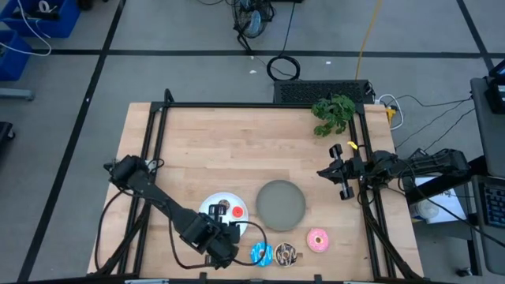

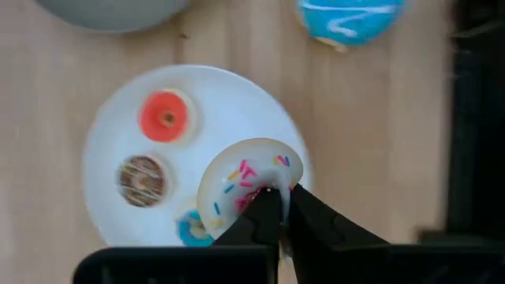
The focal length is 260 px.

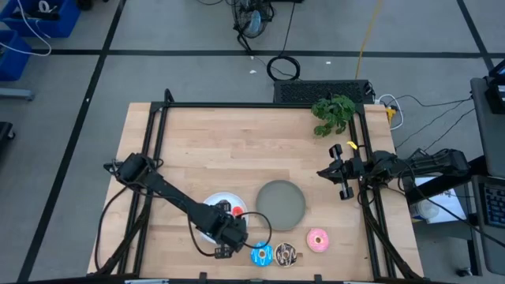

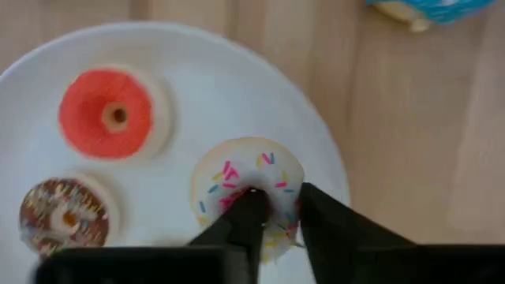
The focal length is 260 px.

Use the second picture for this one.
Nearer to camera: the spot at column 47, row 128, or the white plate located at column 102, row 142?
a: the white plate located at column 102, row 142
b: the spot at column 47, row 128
a
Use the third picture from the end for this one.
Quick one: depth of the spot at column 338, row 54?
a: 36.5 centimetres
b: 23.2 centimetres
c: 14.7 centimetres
b
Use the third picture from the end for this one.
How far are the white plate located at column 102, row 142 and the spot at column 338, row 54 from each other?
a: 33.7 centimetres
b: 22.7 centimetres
b
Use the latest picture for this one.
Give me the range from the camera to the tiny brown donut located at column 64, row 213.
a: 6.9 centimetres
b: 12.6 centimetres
b
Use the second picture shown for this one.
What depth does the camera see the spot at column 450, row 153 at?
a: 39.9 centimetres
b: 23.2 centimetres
b
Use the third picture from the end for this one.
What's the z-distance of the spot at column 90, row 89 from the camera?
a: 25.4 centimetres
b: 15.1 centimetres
a
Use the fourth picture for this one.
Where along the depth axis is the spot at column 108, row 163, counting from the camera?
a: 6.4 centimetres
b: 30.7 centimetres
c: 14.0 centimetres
c
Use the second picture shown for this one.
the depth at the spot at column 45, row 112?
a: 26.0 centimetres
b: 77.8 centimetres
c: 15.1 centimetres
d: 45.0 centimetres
a
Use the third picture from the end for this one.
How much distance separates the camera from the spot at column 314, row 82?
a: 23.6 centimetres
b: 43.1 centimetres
a
